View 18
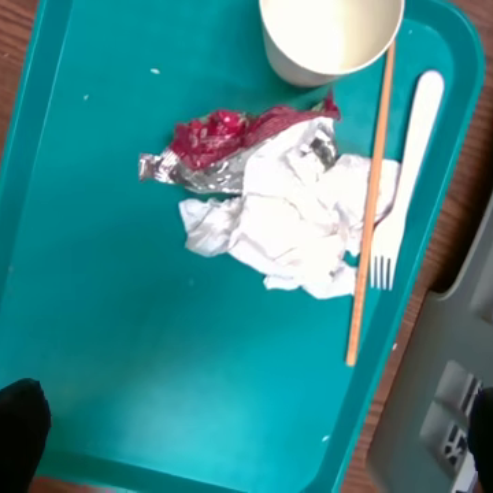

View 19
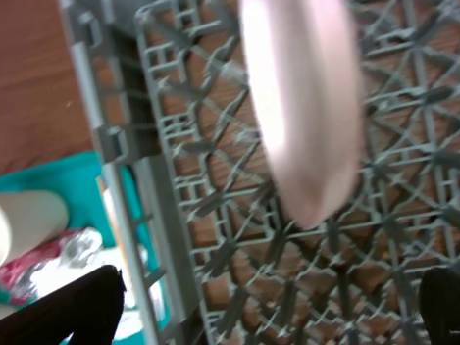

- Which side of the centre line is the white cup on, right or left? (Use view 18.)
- right
